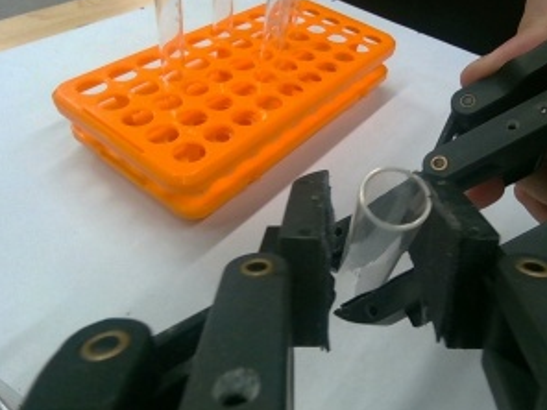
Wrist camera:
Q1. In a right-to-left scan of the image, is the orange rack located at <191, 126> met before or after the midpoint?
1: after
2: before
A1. 1

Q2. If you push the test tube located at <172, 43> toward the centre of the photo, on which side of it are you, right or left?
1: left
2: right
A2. 1

